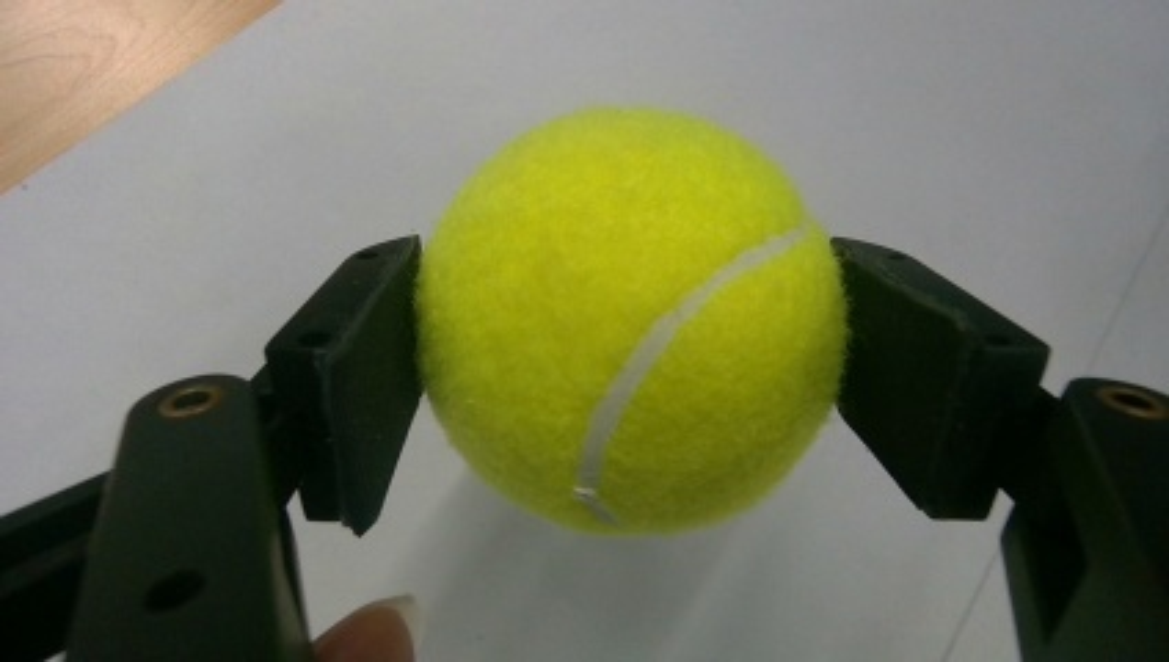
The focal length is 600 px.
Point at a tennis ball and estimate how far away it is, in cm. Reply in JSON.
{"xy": [629, 296], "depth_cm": 6.4}
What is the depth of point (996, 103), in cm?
23.3
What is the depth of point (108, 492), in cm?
5.5
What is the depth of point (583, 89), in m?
0.22
